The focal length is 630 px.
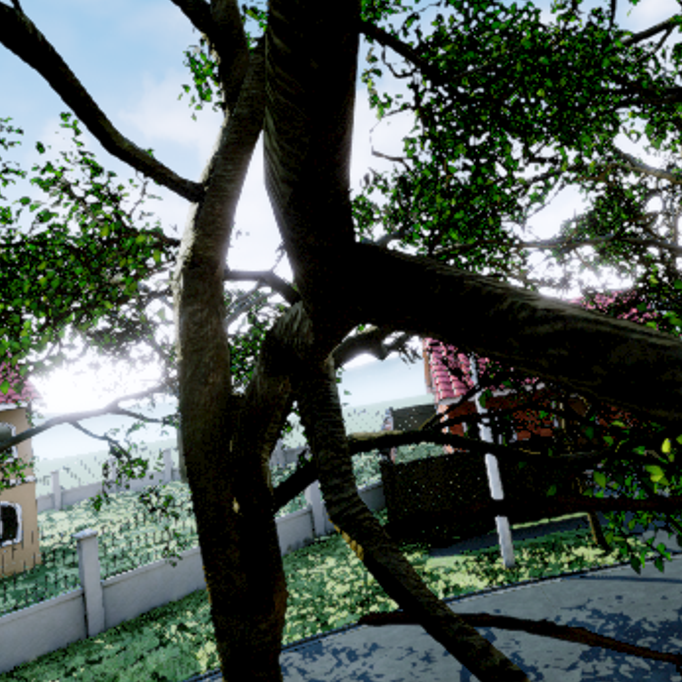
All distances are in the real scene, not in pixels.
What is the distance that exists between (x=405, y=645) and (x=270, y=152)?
1407 centimetres

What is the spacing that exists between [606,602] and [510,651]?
104 inches

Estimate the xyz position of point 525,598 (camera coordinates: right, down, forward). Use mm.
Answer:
(4241, 5665, 14463)

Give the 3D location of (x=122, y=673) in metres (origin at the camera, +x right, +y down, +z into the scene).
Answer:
(-4.51, 6.98, 15.23)

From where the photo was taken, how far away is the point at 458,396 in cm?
2479

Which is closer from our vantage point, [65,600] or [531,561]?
[531,561]

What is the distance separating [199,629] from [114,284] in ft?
38.9

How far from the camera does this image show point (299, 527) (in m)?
22.6

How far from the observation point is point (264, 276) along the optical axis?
692 centimetres

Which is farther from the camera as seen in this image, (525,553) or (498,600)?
(525,553)

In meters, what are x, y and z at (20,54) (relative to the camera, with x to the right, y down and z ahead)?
(-2.35, -2.16, 4.78)

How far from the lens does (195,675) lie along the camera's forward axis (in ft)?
47.8

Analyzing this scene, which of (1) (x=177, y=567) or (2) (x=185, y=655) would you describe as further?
(1) (x=177, y=567)

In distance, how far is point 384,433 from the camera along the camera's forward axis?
4.43 m

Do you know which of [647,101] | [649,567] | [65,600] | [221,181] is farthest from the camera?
[65,600]

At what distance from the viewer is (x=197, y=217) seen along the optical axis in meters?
5.15

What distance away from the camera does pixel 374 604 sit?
52.3 ft

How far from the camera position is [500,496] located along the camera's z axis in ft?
53.0

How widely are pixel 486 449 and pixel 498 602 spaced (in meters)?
11.7

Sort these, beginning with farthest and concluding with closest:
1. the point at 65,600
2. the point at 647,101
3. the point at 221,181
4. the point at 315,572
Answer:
the point at 315,572, the point at 65,600, the point at 647,101, the point at 221,181

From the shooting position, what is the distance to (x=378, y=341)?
5153 millimetres

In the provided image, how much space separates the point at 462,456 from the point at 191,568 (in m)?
8.62

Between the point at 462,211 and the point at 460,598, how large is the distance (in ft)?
36.0
